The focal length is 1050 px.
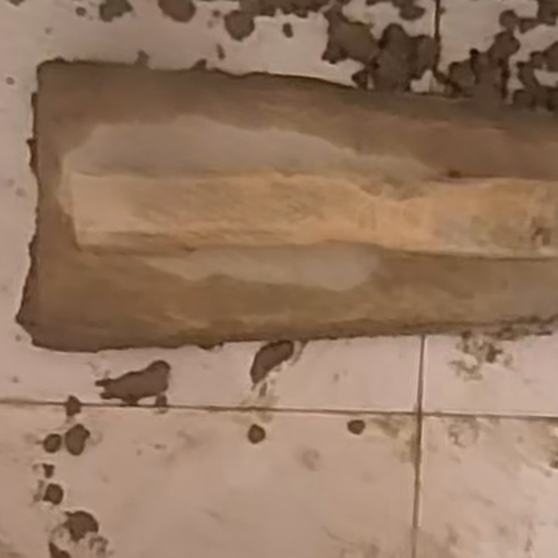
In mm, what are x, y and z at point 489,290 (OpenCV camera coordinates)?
(123, 7, 609)

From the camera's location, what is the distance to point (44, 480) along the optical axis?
605 millimetres

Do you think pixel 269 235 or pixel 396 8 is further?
pixel 396 8

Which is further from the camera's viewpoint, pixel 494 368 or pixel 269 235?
pixel 494 368

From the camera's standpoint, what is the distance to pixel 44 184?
1.964 feet

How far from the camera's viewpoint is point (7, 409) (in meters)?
0.605

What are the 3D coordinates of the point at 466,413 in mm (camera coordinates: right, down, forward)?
(114, 82, 632)

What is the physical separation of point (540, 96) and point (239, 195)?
0.216 m

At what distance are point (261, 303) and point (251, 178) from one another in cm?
8.6

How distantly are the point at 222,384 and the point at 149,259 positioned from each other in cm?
8.7

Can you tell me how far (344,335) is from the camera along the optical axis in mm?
612

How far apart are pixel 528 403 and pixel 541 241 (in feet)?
0.354

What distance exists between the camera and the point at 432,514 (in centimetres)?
62.9

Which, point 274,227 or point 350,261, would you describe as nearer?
point 274,227

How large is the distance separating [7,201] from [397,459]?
0.273m

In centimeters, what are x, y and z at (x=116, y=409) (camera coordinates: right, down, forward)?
(-9.4, 7.6, 61.0)

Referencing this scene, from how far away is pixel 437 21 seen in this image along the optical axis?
637 mm

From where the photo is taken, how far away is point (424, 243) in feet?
1.853

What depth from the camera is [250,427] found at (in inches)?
24.35

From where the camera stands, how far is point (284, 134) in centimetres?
60.1

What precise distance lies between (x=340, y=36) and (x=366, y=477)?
262mm
